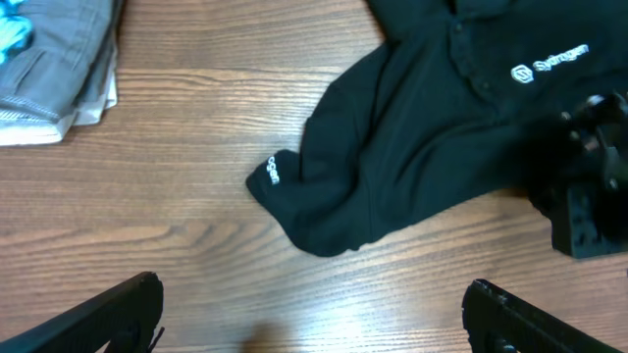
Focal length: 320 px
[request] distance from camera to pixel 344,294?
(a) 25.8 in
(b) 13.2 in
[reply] b
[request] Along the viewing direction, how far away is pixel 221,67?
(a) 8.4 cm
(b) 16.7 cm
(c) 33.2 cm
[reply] c
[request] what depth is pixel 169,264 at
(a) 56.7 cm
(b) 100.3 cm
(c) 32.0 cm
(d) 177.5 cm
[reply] c
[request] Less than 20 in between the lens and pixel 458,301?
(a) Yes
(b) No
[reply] a
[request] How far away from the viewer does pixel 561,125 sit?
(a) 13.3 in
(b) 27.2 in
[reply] a
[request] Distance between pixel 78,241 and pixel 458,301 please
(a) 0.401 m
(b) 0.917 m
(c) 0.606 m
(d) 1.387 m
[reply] a
